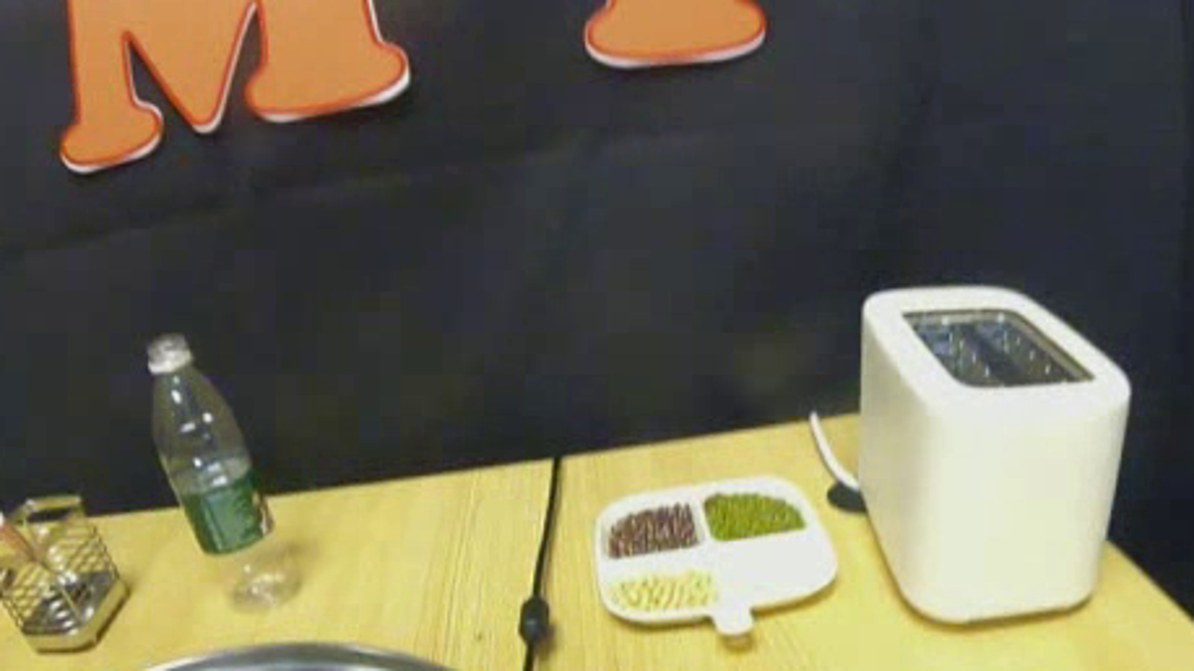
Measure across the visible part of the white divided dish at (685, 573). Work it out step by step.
Physical size: about 15.9 cm
Edges: (596, 580), (827, 541)
Size in pixels = sqrt((827 - 596)^2 + (580 - 541)^2) = 234 px
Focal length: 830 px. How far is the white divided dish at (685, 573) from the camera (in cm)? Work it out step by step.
Distance = focal length * physical size / size in pixels = 830 * 15.9 / 234 = 56.4 cm
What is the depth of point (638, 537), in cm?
59.4
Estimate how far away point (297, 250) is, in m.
0.707
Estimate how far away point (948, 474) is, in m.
0.419
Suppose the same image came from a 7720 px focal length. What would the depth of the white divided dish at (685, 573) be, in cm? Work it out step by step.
Distance = focal length * physical size / size in pixels = 7720 * 15.9 / 234 = 524.6 cm
